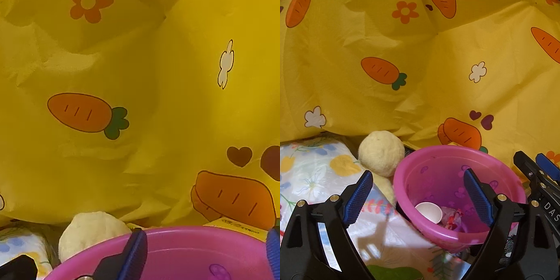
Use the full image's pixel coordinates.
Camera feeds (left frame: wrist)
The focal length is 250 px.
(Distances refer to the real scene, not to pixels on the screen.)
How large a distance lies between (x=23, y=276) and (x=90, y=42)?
440 millimetres

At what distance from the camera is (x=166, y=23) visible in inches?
18.66

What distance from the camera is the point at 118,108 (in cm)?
51.0

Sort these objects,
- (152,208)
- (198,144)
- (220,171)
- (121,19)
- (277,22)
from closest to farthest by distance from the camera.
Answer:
(277,22)
(220,171)
(198,144)
(121,19)
(152,208)

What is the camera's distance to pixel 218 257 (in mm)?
255

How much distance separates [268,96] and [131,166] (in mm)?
334

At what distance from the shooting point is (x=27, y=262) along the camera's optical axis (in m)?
0.128

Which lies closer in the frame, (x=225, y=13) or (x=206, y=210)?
(x=225, y=13)

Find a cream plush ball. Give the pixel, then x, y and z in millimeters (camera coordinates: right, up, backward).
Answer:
(93, 231), at (-83, -147, -395)

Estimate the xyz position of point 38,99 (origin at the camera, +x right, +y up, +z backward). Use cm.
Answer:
(-21.2, 8.5, -48.6)

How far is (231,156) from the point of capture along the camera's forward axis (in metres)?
0.334

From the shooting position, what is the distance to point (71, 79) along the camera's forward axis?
19.03 inches

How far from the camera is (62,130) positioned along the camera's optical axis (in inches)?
19.93

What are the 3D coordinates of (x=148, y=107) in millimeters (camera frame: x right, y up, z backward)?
(16, 66, -513)

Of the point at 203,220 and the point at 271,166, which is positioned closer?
the point at 271,166

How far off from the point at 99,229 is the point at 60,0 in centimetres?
43.0

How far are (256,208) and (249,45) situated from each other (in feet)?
0.807

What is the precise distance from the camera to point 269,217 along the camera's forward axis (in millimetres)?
323
